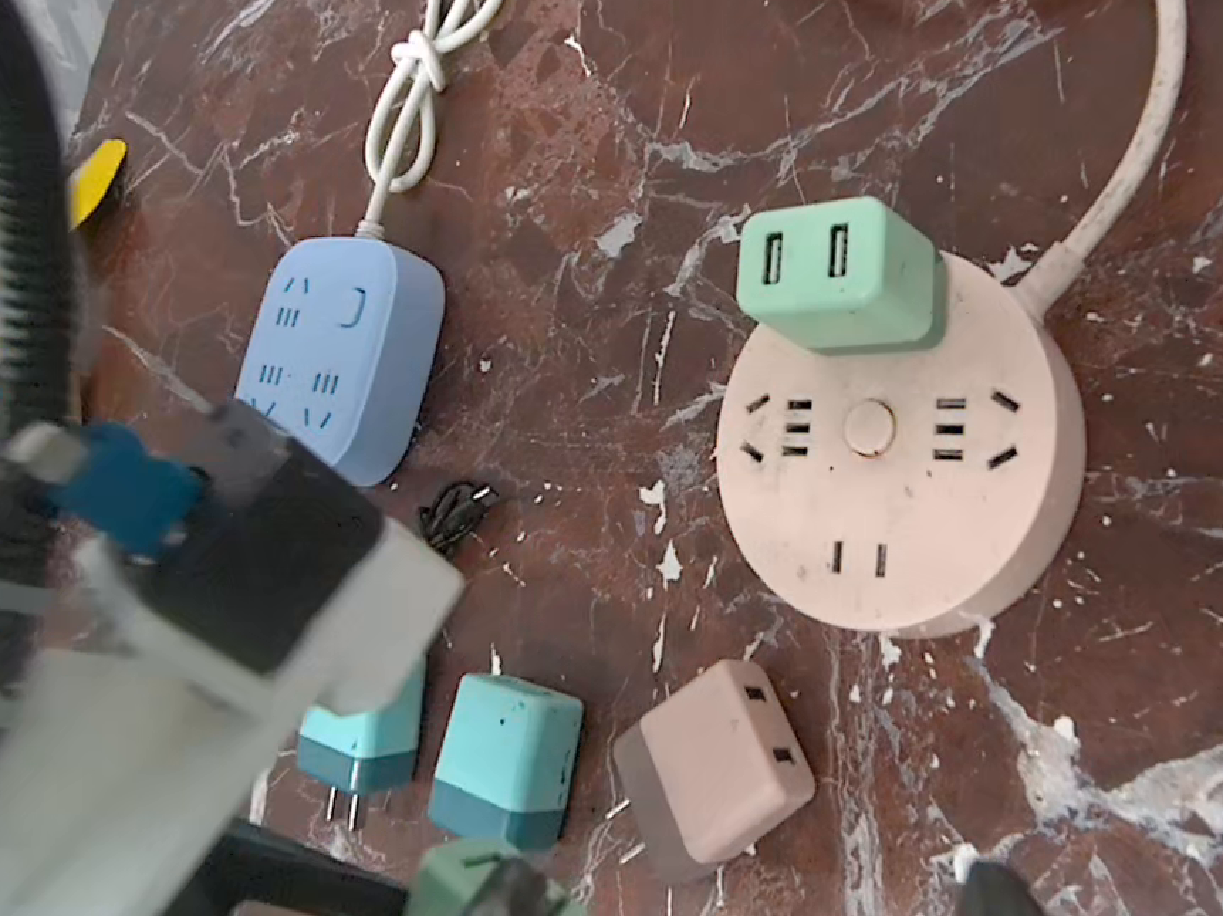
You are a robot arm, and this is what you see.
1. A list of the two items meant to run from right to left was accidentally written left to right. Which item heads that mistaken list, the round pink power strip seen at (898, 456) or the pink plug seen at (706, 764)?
The pink plug.
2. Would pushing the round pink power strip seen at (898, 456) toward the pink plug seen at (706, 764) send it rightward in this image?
No.
